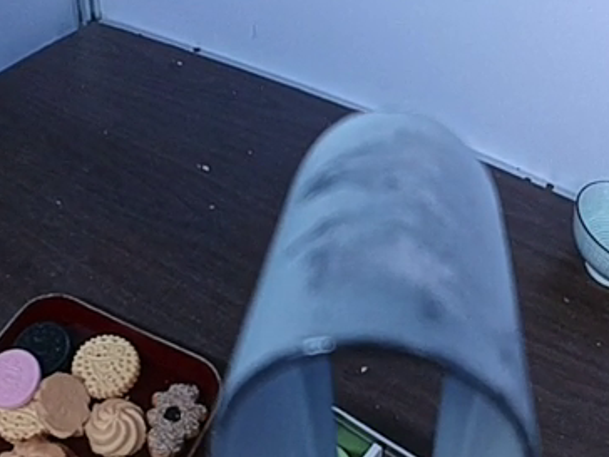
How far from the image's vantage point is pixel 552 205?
1.727ft

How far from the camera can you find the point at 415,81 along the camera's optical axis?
0.589 meters

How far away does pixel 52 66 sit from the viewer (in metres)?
0.665

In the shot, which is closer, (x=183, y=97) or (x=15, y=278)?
(x=15, y=278)

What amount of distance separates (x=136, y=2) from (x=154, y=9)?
37mm

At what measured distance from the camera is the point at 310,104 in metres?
0.624

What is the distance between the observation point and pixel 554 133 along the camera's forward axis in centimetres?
53.5

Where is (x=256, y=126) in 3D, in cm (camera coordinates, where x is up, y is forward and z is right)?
(10.6, 58.7, -5.0)

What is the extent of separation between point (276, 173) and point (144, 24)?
390 mm

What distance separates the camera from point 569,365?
1.280 feet

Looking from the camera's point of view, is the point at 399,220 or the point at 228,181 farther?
the point at 228,181

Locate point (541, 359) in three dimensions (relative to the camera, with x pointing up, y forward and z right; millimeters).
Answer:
(-99, 395, 177)

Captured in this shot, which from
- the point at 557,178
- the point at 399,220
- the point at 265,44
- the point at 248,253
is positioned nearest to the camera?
the point at 399,220

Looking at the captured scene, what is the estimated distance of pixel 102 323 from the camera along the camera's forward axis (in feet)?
1.251

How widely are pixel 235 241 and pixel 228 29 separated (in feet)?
1.124

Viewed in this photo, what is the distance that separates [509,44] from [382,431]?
38.2cm

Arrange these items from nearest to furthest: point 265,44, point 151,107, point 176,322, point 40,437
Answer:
point 40,437 < point 176,322 < point 151,107 < point 265,44

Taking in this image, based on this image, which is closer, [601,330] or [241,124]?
[601,330]

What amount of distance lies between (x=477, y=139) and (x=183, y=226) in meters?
0.324

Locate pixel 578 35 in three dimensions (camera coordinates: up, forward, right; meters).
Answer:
(0.183, 0.467, 0.251)

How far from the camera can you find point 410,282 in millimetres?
57

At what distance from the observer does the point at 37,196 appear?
49.2 cm

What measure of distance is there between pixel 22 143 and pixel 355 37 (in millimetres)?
375
